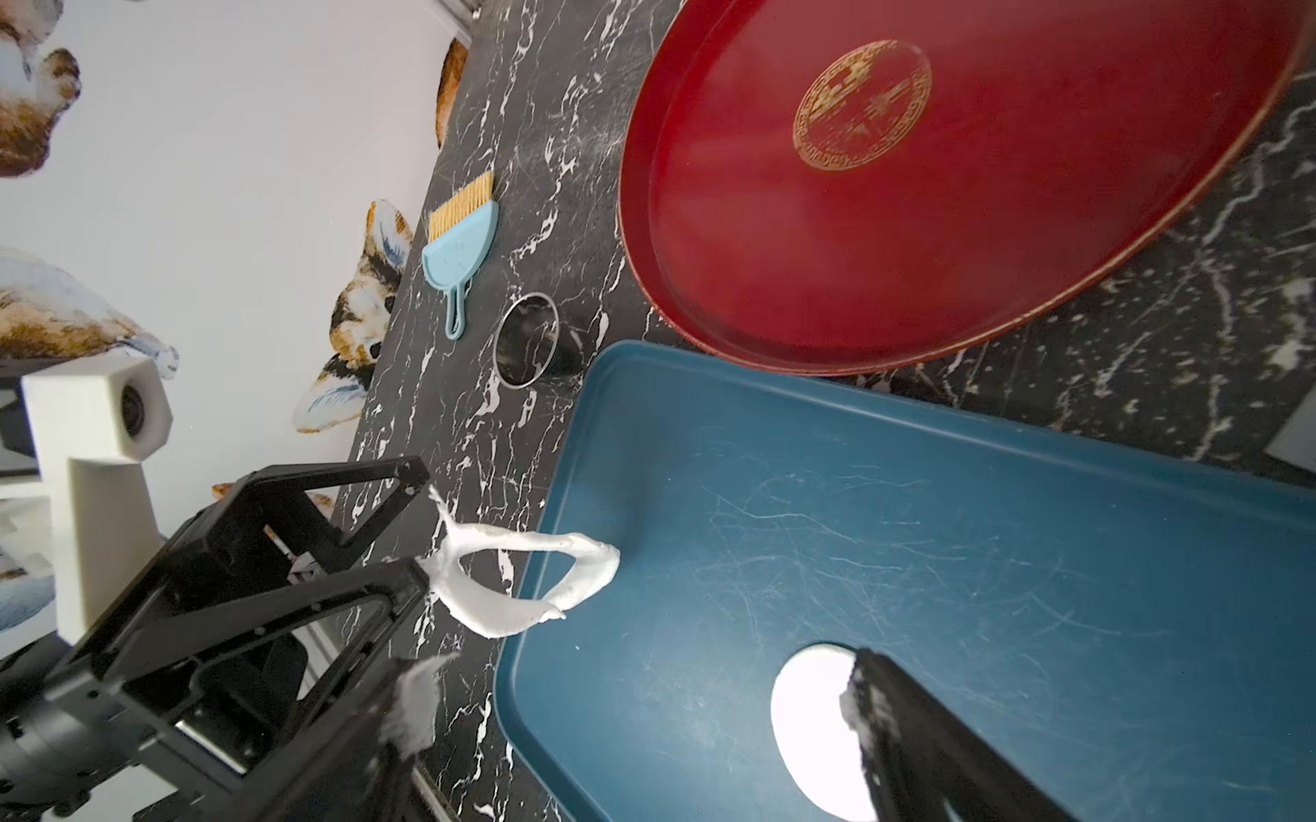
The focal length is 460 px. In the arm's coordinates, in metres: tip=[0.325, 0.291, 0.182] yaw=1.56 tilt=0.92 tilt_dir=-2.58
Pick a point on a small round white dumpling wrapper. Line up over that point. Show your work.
Small round white dumpling wrapper: at (815, 738)
Spot straight below the gripper: (835, 608)
Gap right in the image ≈ -0.013 m
Gap up in the image ≈ -0.053 m
Image right, in the arm's axes = (cos(yaw), sin(yaw)) = (cos(1.56), sin(1.56)) = (0.011, 1.000)
Image up, in the arm's axes = (-sin(yaw), cos(yaw)) = (-1.000, 0.011)
Move = gap right × image right + gap up × image up = -0.013 × (0.011, 1.000) + (-0.053) × (-1.000, 0.011) = (0.053, -0.014) m
Target = tip + move = (0.325, 0.291) + (0.053, -0.014) = (0.378, 0.277) m
Length of the move = √(0.053² + (-0.014)²) = 0.055 m
Lined up already (within 0.02 m)? 0.055 ≥ 0.02, so no
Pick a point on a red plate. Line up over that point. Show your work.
Red plate: at (893, 169)
Spot straight below the gripper: (835, 608)
Gap right in the image ≈ 0.052 m
Gap up in the image ≈ 0.212 m
Image right, in the arm's axes = (cos(yaw), sin(yaw)) = (cos(1.56), sin(1.56)) = (0.011, 1.000)
Image up, in the arm's axes = (-sin(yaw), cos(yaw)) = (-1.000, 0.011)
Move = gap right × image right + gap up × image up = 0.052 × (0.011, 1.000) + 0.212 × (-1.000, 0.011) = (-0.211, 0.054) m
Target = tip + move = (0.325, 0.291) + (-0.211, 0.054) = (0.114, 0.345) m
Length of the move = √((-0.211)² + 0.054²) = 0.218 m
Lined up already (within 0.02 m)? 0.218 ≥ 0.02, so no
